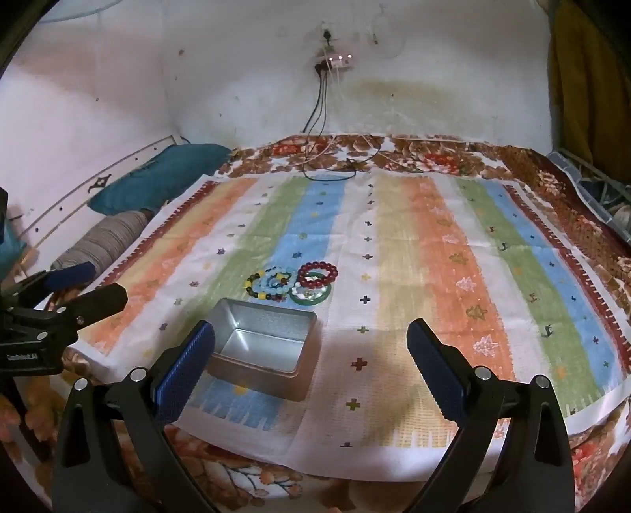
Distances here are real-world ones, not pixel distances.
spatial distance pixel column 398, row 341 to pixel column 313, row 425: 15.9 centimetres.
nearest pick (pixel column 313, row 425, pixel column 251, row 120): Pixel column 313, row 425.
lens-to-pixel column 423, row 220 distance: 54.1 centimetres.
